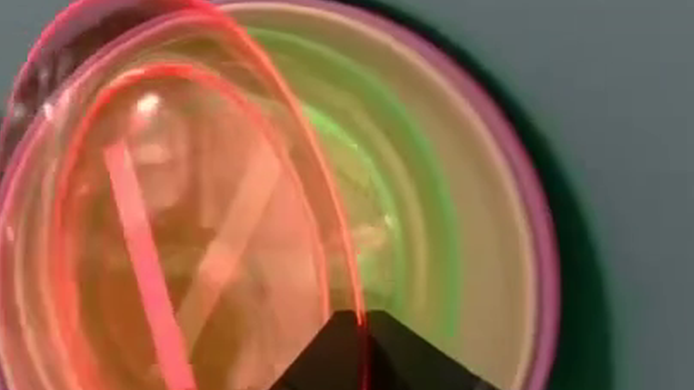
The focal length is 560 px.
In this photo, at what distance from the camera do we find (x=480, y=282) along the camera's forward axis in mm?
176

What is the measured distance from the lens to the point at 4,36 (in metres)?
0.27

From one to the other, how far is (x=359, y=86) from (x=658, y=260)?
113 mm

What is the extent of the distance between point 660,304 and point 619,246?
0.89 inches

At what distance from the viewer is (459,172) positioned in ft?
0.60

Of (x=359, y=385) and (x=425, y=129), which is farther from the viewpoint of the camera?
(x=425, y=129)

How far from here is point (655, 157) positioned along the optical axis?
0.626 ft

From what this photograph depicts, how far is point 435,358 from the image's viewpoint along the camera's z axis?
83 millimetres

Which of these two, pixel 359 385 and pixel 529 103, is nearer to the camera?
pixel 359 385

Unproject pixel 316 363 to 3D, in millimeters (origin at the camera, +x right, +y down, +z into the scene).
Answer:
(-4, 24, 79)

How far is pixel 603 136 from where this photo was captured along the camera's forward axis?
19.5 centimetres

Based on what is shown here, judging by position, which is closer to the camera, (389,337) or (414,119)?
(389,337)

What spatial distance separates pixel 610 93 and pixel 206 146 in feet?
0.44

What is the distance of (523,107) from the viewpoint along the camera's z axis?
0.20 meters

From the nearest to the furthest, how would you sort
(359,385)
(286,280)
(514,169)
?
1. (359,385)
2. (286,280)
3. (514,169)

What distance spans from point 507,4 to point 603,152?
0.202 feet

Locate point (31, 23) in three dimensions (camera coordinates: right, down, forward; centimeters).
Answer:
(-15.2, -8.3, 26.3)

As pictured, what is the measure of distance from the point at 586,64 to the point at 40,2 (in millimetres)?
241

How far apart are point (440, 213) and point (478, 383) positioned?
10.9 cm

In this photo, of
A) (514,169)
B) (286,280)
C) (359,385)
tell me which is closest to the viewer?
(359,385)

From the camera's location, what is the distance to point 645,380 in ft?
0.61

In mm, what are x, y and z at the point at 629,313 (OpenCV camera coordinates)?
(93, 40, 189)

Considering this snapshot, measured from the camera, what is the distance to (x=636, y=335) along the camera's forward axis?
7.41 inches
